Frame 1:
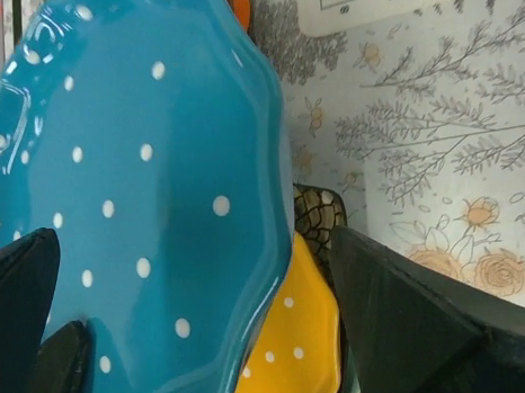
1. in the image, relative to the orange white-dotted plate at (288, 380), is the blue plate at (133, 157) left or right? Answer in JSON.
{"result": "left"}
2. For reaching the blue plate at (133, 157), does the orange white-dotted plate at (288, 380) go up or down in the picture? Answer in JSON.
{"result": "up"}
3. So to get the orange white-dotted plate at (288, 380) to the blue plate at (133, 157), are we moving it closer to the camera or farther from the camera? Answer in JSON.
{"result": "closer"}
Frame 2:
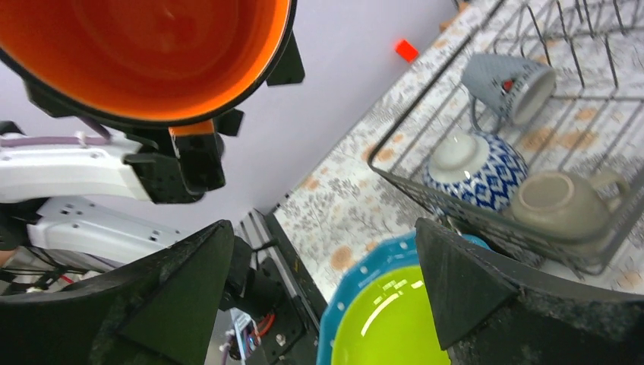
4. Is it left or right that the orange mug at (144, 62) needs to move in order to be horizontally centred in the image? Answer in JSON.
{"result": "right"}
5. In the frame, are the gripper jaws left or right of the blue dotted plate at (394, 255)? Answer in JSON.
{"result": "left"}
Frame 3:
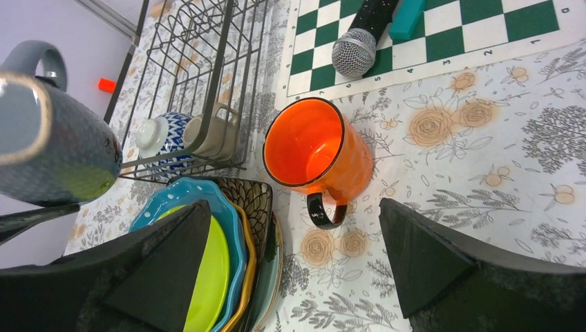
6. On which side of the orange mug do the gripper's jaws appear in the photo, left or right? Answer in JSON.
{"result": "left"}
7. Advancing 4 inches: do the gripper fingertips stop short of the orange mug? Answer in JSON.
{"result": true}
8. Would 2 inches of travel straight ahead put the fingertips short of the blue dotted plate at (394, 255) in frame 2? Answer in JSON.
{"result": true}
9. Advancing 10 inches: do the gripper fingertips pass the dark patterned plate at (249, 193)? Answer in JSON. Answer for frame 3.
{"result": true}
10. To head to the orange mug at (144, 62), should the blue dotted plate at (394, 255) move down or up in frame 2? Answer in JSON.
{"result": "up"}
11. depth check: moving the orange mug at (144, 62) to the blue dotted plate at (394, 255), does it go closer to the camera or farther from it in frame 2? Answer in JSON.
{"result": "farther"}
